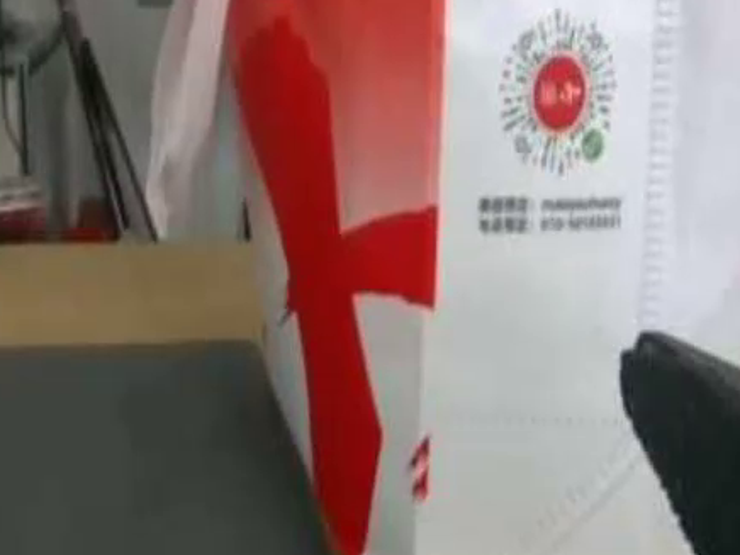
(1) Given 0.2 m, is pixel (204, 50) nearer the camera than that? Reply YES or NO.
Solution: NO.
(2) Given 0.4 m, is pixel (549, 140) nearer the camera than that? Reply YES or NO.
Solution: YES.
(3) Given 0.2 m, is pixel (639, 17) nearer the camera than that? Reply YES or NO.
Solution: NO.
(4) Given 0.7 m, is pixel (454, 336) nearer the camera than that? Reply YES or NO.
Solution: YES.
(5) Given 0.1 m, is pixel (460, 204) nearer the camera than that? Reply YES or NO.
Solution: NO.
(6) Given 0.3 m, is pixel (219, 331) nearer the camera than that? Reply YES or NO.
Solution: NO.
